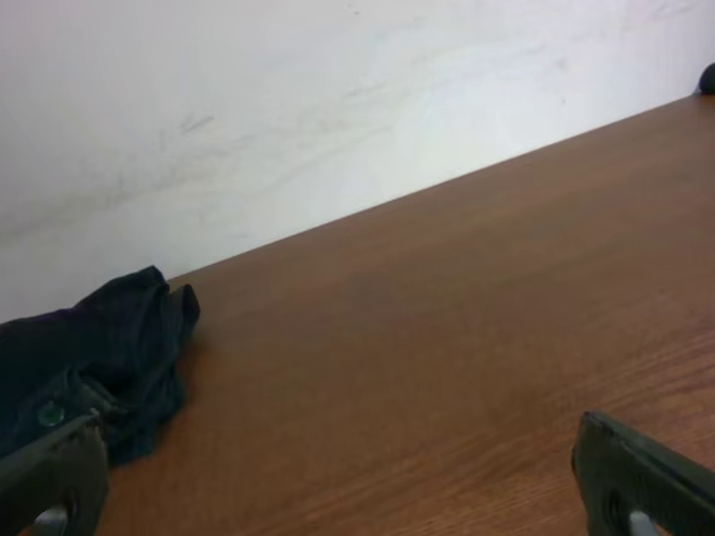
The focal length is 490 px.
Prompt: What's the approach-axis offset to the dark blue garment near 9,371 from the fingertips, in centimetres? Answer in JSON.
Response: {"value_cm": 25.8}

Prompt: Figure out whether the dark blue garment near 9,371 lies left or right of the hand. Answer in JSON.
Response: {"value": "left"}

